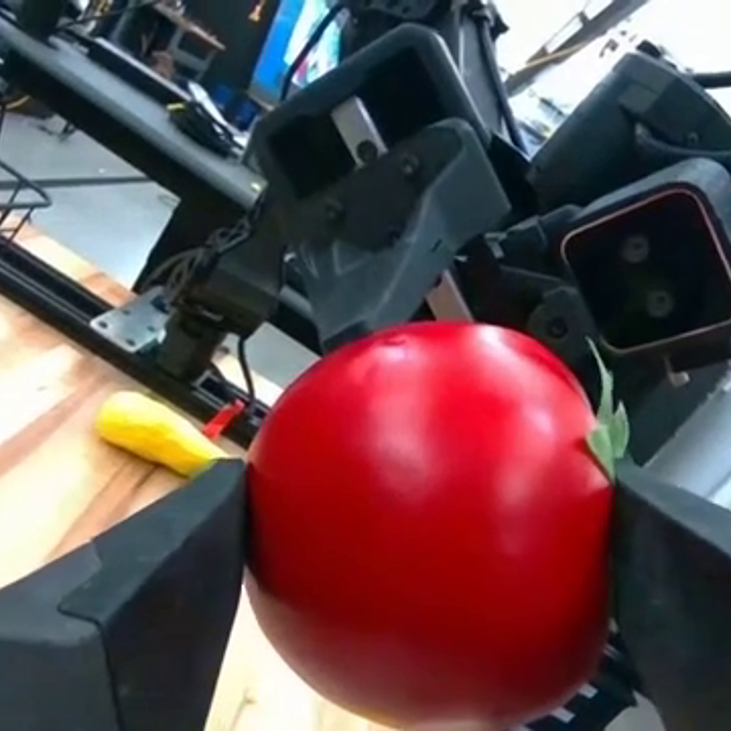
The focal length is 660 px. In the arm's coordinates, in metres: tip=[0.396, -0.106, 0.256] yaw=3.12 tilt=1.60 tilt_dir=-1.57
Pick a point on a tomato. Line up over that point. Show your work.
Tomato: at (429, 488)
Spot straight below the gripper: (422, 486)
Gap right in the image: about -0.008 m
Gap up in the image: about -0.019 m
Image right, in the arm's axes = (cos(yaw), sin(yaw)) = (cos(3.12), sin(3.12)) = (-1.000, 0.022)
Image up, in the arm's axes = (-sin(yaw), cos(yaw)) = (-0.022, -1.000)
Move = gap right * image right + gap up * image up = -0.008 * (-1.000, 0.022) + (-0.019) * (-0.022, -1.000) = (0.008, 0.019) m
Goal = tip + move = (0.396, -0.106) + (0.008, 0.019) = (0.404, -0.087) m
Length of the move = sqrt(0.008^2 + 0.019^2) = 0.021 m
Already lined up (within 0.02 m)? 0.021 >= 0.02, so no
